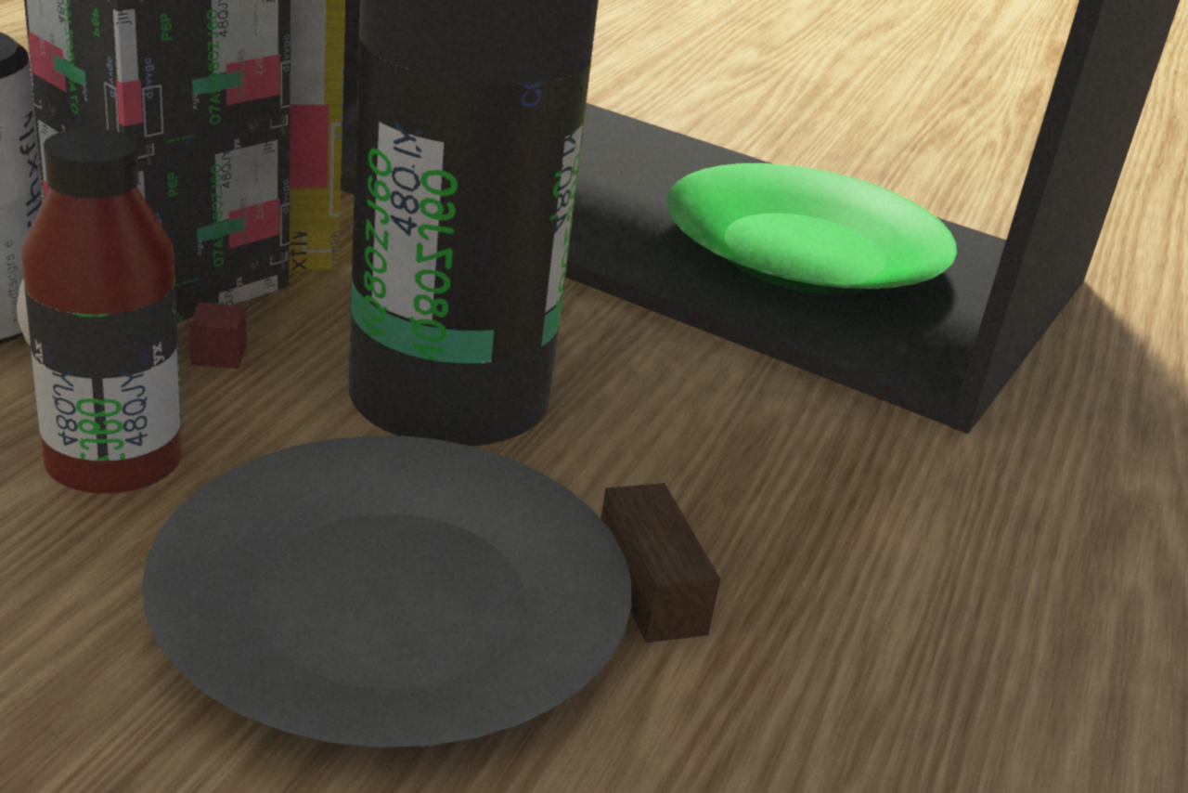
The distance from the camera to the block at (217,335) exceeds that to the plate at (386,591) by 10.9 cm.
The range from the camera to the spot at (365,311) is 55.1 cm.
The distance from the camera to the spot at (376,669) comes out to 44.3 cm.
